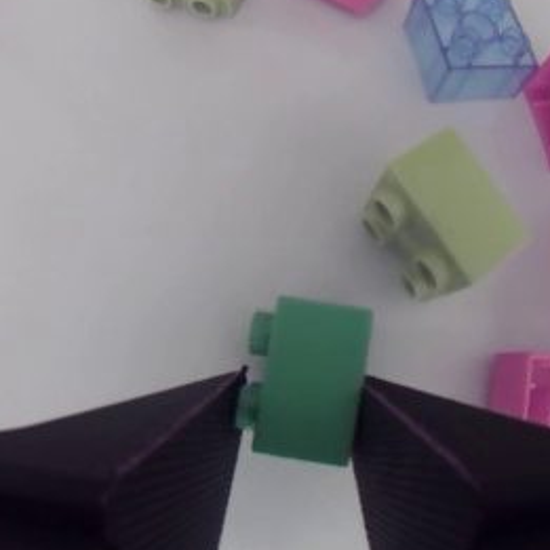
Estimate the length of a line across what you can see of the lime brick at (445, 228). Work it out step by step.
Real size ≈ 3.1 cm
Edges: (397, 156), (478, 277)
Size in the image = √((478 − 397)² + (277 − 156)²) = 146 px
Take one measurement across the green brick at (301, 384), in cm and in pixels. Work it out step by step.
Real size ≈ 3.2 cm
Edges: (290, 457), (315, 301)
Size in the image = √((315 − 290)² + (457 − 301)²) = 158 px
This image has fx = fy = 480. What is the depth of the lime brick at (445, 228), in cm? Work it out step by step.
Distance from the camera = focal length × real size / size in the image = 480 × 3.1 / 146 = 10.2 cm
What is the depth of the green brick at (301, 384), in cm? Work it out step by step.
Distance from the camera = focal length × real size / size in the image = 480 × 3.2 / 158 = 9.7 cm
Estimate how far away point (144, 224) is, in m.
0.126
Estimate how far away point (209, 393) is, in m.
0.081
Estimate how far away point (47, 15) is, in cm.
14.0
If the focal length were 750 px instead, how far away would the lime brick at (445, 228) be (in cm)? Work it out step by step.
Distance from the camera = focal length × real size / size in the image = 750 × 3.1 / 146 = 15.9 cm
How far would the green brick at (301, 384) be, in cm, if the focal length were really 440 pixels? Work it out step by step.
Distance from the camera = focal length × real size / size in the image = 440 × 3.2 / 158 = 8.9 cm
